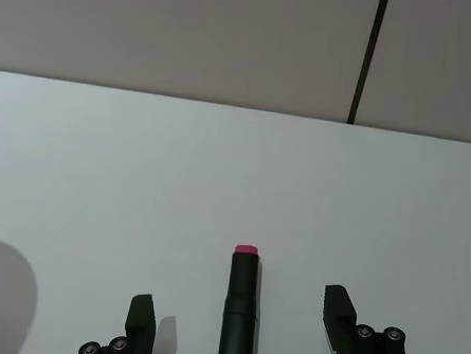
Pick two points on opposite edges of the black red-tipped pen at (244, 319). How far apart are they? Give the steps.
Real size ≈ 1.7 cm
Edges: (222, 316), (258, 321)
Size in the image = √((258 - 222)² + (321 - 316)²) = 36 px
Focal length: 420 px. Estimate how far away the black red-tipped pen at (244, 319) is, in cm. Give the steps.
Distance from the camera = focal length × real size / size in the image = 420 × 1.7 / 36 = 19.8 cm
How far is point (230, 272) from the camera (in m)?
0.23
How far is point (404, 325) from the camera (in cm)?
20.6
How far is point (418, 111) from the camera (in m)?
0.26
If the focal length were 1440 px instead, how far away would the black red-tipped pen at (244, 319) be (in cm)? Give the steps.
Distance from the camera = focal length × real size / size in the image = 1440 × 1.7 / 36 = 68.0 cm
